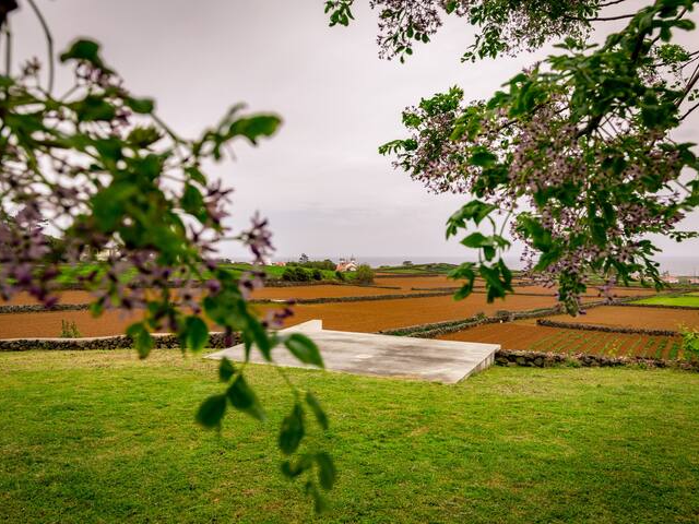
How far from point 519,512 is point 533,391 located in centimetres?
575

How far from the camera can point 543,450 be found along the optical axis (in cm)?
677

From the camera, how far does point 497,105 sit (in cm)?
252

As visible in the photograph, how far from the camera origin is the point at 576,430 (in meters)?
7.65

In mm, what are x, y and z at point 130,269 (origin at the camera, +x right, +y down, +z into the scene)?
(-491, 16, 1052)

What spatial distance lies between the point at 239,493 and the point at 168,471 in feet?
3.80

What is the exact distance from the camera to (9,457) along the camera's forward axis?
20.7 ft

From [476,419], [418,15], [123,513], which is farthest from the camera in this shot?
[476,419]

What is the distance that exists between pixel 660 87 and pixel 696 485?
5537mm

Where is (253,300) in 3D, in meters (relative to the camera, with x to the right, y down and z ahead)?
(-0.25, 0.10, 1.25)

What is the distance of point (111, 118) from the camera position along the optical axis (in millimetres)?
1110

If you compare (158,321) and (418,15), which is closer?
(158,321)

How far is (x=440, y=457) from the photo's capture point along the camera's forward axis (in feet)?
21.2

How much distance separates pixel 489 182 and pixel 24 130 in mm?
2100

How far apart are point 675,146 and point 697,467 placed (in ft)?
19.6

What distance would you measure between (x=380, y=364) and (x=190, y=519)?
755 cm

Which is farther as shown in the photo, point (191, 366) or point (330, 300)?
point (330, 300)

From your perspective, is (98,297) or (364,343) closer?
(98,297)

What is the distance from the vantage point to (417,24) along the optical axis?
672cm

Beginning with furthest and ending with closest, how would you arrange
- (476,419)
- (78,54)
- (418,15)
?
(476,419), (418,15), (78,54)

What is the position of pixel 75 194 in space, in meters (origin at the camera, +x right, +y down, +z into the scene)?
(-0.68, -0.17, 1.17)

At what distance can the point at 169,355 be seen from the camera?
13.4 meters

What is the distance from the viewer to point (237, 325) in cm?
96
